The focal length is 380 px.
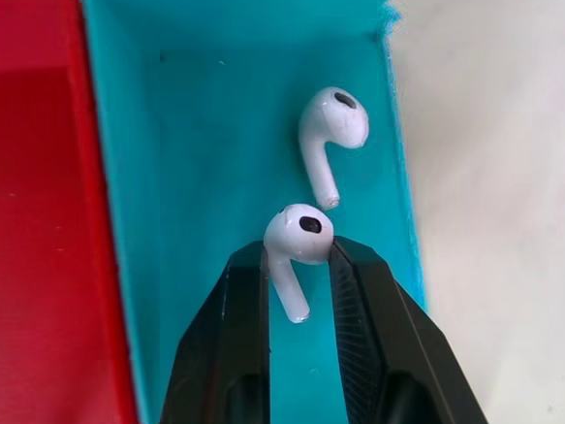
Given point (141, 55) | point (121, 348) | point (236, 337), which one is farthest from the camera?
point (141, 55)

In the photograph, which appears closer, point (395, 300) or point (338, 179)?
point (395, 300)

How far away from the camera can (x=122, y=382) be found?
0.279 feet

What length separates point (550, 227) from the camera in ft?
0.49

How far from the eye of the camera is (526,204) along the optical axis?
14.7 centimetres

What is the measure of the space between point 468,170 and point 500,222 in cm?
2.4

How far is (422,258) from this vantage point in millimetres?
141

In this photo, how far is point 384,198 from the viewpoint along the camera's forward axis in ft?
0.42

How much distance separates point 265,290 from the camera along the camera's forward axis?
0.236ft

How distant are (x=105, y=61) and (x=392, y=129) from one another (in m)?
0.09

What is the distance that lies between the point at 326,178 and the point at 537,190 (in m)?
0.09

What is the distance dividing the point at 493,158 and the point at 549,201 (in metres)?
0.03

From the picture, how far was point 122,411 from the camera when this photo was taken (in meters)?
0.09

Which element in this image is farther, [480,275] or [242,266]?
[480,275]

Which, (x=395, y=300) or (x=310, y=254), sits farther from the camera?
(x=310, y=254)

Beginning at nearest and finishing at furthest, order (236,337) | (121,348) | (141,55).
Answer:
(236,337)
(121,348)
(141,55)

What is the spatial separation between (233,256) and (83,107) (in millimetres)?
47

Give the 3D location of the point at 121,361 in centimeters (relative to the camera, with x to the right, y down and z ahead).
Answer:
(-3.7, 3.4, 8.5)

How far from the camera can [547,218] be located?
0.486 ft

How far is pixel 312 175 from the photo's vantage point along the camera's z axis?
119mm

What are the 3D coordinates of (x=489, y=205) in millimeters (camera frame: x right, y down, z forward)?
(79, -3, 145)

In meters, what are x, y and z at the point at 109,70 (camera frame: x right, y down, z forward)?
(-0.040, -0.033, 0.088)

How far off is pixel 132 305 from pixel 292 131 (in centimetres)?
7.3
